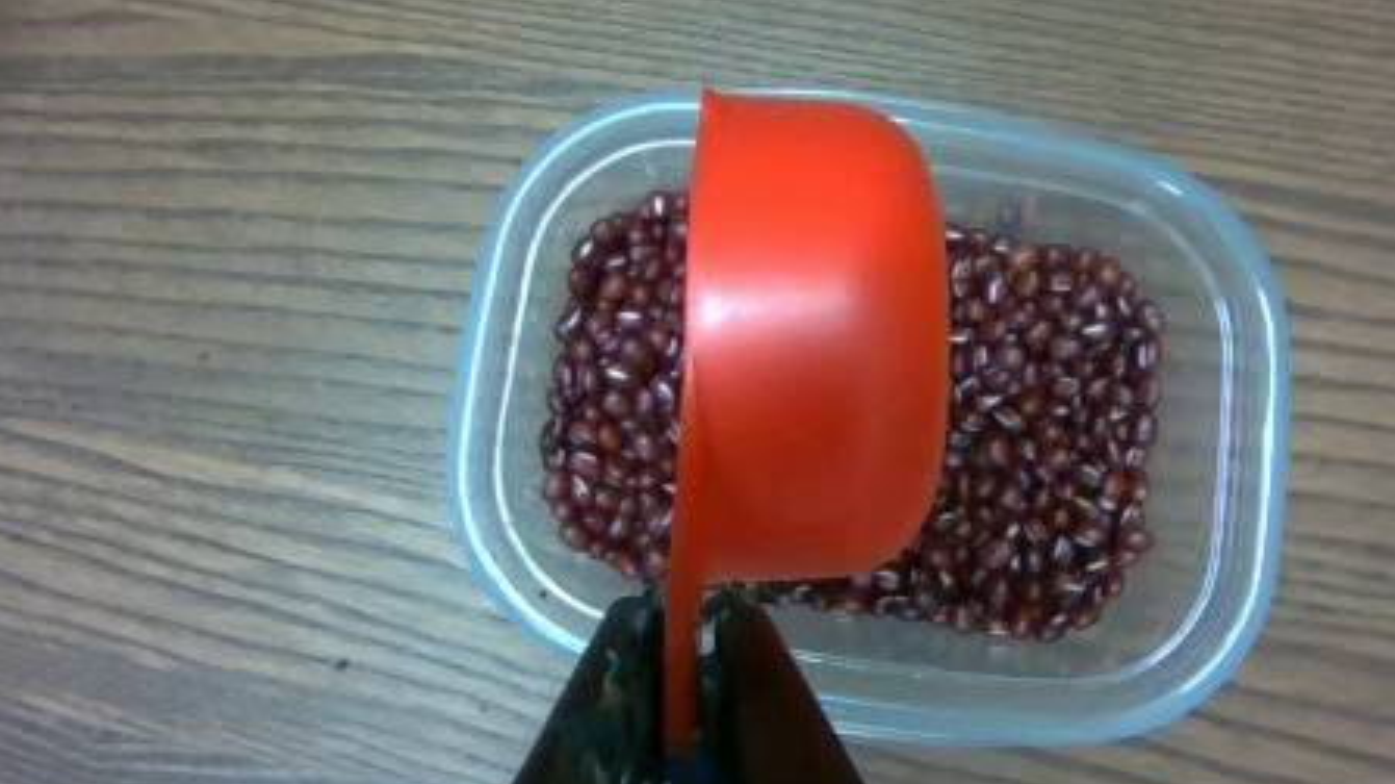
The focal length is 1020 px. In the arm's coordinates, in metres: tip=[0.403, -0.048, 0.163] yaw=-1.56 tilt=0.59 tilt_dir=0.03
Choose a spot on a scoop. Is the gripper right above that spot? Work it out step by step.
Scoop: pixel (816, 388)
Where the gripper would land: (723, 519)
Error right in the picture ≈ 0.010 m
Error up in the picture ≈ 0.025 m
Picture right, in the arm's axes = (cos(yaw), sin(yaw)) = (cos(-1.56), sin(-1.56)) = (0.011, -1.000)
Picture up, in the arm's axes = (-sin(yaw), cos(yaw)) = (1.000, 0.011)
Move = error right * picture right + error up * picture up = 0.010 * (0.011, -1.000) + 0.025 * (1.000, 0.011) = (0.025, -0.010) m
Goal = tip + move = (0.403, -0.048) + (0.025, -0.010) = (0.428, -0.058) m
Distance to move = sqrt(0.025^2 + (-0.010)^2) = 0.027 m
Lined up (within 0.02 m)? 0.027 >= 0.02, so no
